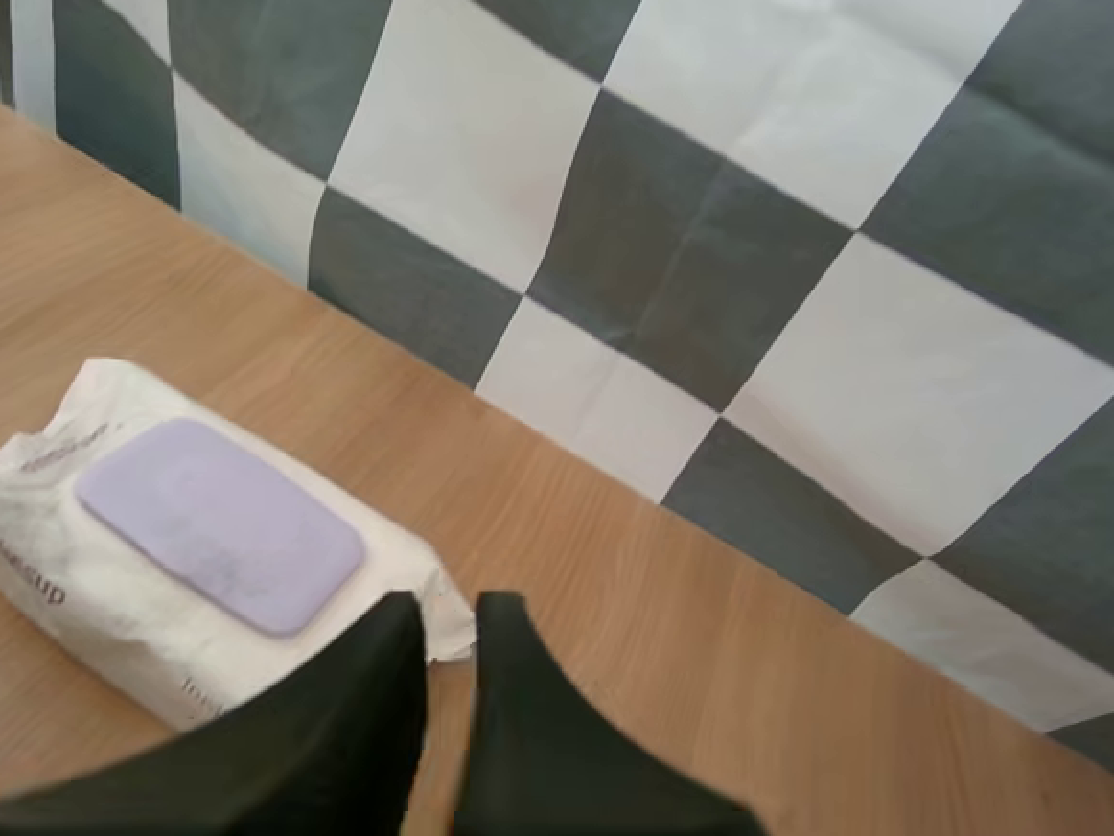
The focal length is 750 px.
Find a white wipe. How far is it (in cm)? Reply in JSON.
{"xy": [158, 641], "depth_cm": 28.1}
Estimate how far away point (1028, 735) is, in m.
0.51
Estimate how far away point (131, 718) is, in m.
0.31
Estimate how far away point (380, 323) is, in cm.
55.2
